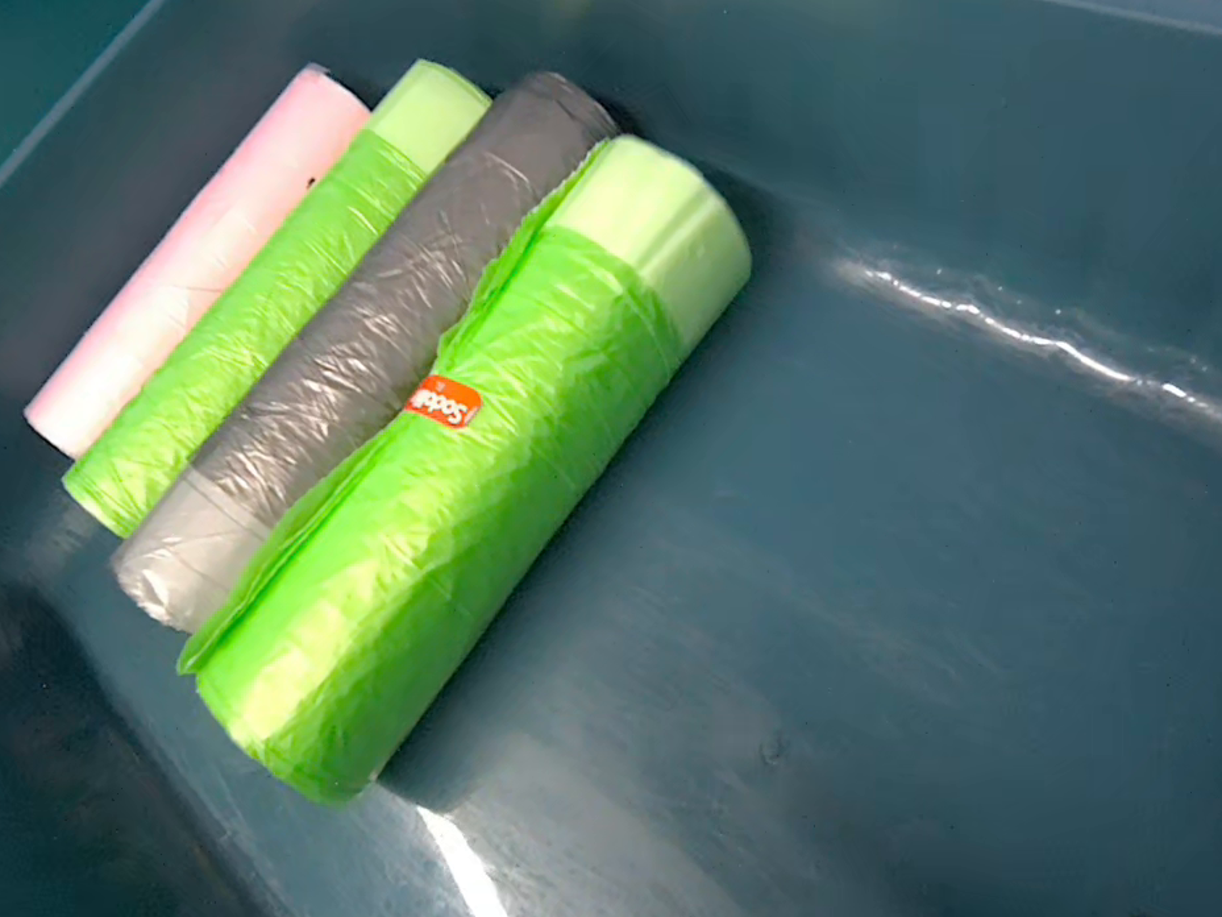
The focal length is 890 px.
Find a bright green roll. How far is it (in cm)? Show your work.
Location: (433, 103)
Opposite edges: (90, 513), (459, 76)
Size in pixels = √((459 - 90)² + (513 - 76)²) = 572 px
Real size ≈ 14.8 cm
Depth = focal length · real size / size in pixels = 890 · 14.8 / 572 = 23.0 cm
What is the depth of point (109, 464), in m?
0.229
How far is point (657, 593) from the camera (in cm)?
20.7
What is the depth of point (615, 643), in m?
0.206
